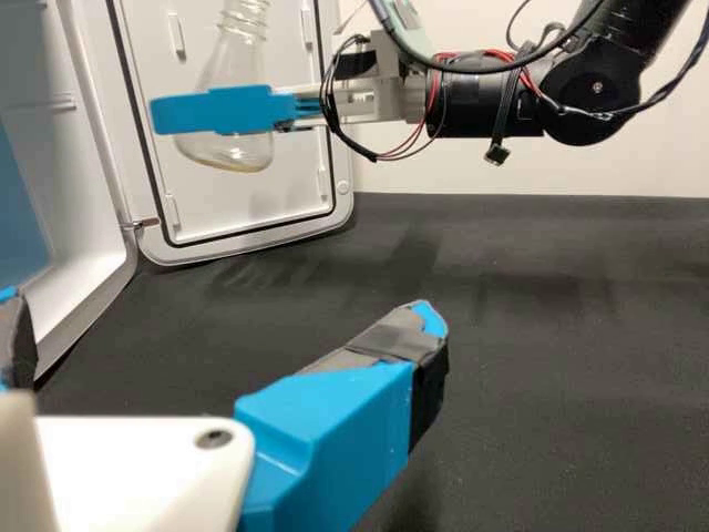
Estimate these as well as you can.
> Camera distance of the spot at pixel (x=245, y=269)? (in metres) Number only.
0.565
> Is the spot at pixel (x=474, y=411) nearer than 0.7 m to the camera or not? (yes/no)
Yes.
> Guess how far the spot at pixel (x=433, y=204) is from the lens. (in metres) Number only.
0.735
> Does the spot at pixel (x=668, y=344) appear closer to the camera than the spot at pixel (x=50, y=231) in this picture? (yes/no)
Yes.
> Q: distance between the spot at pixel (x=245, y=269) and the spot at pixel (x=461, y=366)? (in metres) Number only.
0.291
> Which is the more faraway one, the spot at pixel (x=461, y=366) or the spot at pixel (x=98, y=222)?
spot at pixel (x=98, y=222)
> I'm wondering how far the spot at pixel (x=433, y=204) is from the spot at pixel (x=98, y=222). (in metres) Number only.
0.443
